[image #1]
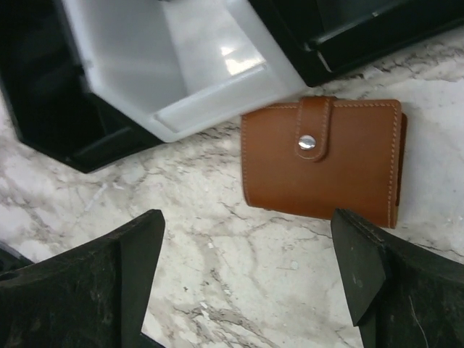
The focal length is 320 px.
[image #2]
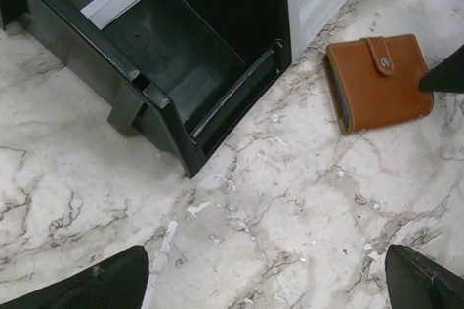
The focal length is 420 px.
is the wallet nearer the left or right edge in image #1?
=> right
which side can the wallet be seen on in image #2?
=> right
